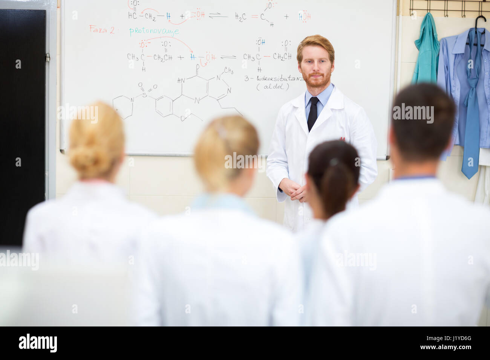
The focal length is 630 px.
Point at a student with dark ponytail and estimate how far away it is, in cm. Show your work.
Position in the image: (327, 190)
Edge pixels: (305, 288), (342, 141)
Span in the image = √((342 − 305)² + (288 − 141)²) = 152 px
Physical span ≈ 44.5 cm
Distance = focal length × physical span / span in the image = 630 × 44.5 / 152 = 184.4 cm
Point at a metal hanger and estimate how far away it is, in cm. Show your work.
Position in the image: (475, 28)
Edge pixels: (475, 45), (481, 15)
Span in the image = √((481 − 475)² + (45 − 15)²) = 31 px
Physical span ≈ 15.8 cm
Distance = focal length × physical span / span in the image = 630 × 15.8 / 31 = 321.1 cm
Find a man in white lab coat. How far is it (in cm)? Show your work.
Position in the image: (314, 130)
Edge pixels: (298, 230), (331, 43)
Span in the image = √((331 − 298)² + (230 − 43)²) = 190 px
Physical span ≈ 92.3 cm
Distance = focal length × physical span / span in the image = 630 × 92.3 / 190 = 306.0 cm
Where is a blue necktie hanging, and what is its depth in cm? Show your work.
Position in the image: (473, 113)
Edge pixels: (470, 177), (475, 29)
Span in the image = √((475 − 470)² + (177 − 29)²) = 148 px
Physical span ≈ 78.1 cm
Distance = focal length × physical span / span in the image = 630 × 78.1 / 148 = 332.5 cm
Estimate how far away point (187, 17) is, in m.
3.305
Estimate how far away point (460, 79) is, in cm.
332.0
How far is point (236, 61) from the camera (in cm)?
334.1
